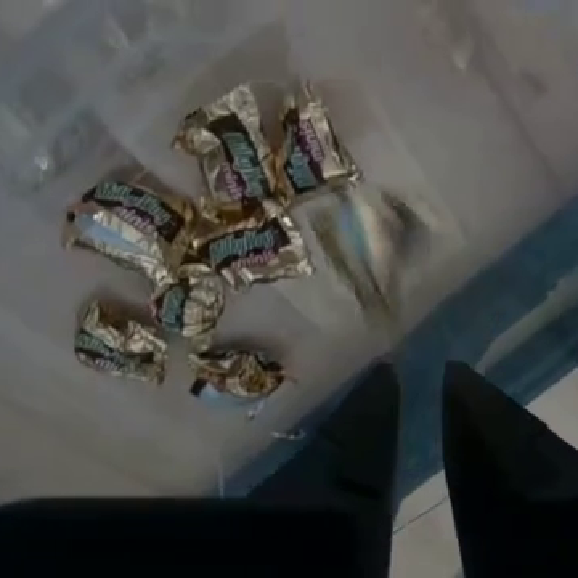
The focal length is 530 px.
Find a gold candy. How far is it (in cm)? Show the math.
Pixel: (118, 345)
Endpoints: (77, 330), (165, 353)
Size in pixels = sqrt((165 - 77)**2 + (353 - 330)**2) = 91 px
Physical size ~ 3.8 cm
Depth = focal length * physical size / size in pixels = 530 * 3.8 / 91 = 22.1 cm
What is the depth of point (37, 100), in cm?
19.9
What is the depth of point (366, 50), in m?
0.214
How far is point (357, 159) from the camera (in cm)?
23.2
